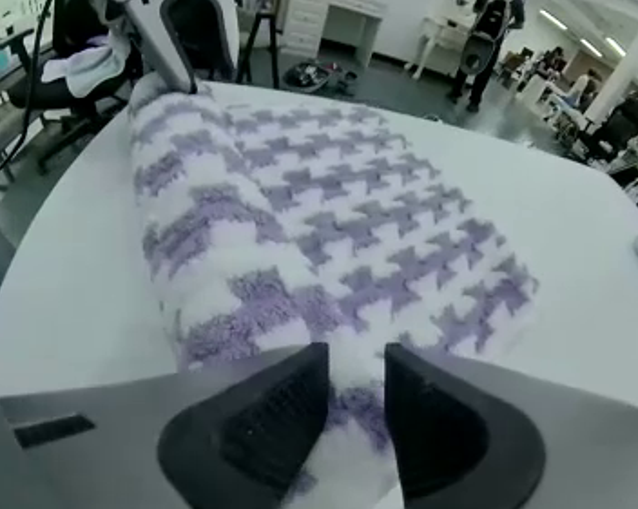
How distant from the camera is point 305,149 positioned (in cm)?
29.0

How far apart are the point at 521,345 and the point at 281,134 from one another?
12.83 inches

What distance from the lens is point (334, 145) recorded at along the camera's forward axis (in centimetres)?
30.3

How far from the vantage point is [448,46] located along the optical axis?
9.124 feet

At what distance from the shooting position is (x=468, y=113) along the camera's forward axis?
2785 mm

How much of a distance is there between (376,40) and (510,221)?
3.95m

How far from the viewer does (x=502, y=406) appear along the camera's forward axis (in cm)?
6.0

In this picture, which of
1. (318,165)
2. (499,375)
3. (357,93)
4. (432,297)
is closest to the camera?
(499,375)

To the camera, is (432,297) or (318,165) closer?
(432,297)

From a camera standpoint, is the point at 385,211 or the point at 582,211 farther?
the point at 582,211

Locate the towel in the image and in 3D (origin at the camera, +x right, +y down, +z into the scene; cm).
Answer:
(310, 203), at (-0.8, -4.7, 25.0)

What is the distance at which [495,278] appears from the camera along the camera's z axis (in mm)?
237

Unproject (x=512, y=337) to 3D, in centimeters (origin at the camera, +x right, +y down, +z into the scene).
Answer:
(16.5, 7.8, 20.5)

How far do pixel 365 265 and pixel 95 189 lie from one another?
0.834 feet

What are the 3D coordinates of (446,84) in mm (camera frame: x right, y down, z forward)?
(1849, -2471, 3256)

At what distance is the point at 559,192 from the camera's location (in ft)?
1.14

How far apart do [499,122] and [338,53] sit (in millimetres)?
2412

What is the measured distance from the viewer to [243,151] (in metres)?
0.27
